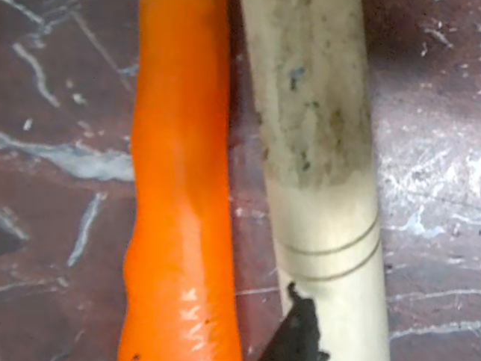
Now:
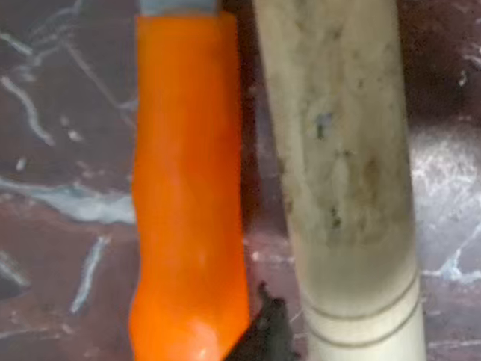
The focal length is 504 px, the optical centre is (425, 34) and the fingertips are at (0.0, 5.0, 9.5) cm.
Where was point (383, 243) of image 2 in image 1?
[346, 186]
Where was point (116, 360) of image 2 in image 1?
[108, 312]
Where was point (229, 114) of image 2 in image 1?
[219, 77]
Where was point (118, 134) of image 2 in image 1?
[117, 97]
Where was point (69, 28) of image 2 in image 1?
out of view
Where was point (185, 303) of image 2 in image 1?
[177, 245]
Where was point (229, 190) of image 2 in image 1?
[218, 147]
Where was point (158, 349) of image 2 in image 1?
[151, 288]
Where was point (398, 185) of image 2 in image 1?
[360, 136]
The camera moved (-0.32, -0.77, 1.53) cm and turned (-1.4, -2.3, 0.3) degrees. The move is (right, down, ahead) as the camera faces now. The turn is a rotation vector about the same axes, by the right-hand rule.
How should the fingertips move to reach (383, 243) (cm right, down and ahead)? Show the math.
Same point in image 1: (346, 186)
Lens distortion: small
Corrected for the turn = (346, 186) rotated by (1.4, 2.3, -0.3) degrees = (368, 172)
Disparity in y = 172 − 243 = -71 px
Pixels from centre = 172 − 34 = 138 px
Depth = (focal length × move down − pixels from centre × move ahead) / disparity = (504 × (-0.77) − 138 × 1.53) / (-71) = (-388.08 − 211.14) / (-71) = -599.22 / (-71) = 8.4 cm
Right of the camera ≈ -0.7 cm
Down from the camera ≈ 3.3 cm
From the fingertips = (right, down, depth) − fingertips = (-0.7, 3.3, 8.4) − (0.0, 5.0, 9.5) = (-0.7, -1.7, -1.1) cm
If I closed now, would that point be between the fingertips? no
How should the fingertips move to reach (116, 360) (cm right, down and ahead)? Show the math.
Same point in image 1: (108, 312)
Lens distortion: small
Corrected for the turn = (108, 312) rotated by (1.4, 2.3, -0.3) degrees = (141, 291)
Disparity in y = 291 − 360 = -69 px
Pixels from centre = 291 − 34 = 257 px
Depth = (focal length × move down − pixels from centre × move ahead) / disparity = (504 × (-0.77) − 257 × 1.53) / (-69) = (-388.08 − 393.21) / (-69) = -781.29 / (-69) = 11.3 cm
Right of the camera ≈ -7.0 cm
Down from the camera ≈ 6.9 cm
From the fingertips = (right, down, depth) − fingertips = (-7.0, 6.9, 11.3) − (0.0, 5.0, 9.5) = (-7.0, 1.9, 1.8) cm
If I closed now, would that point be between the fingertips? no
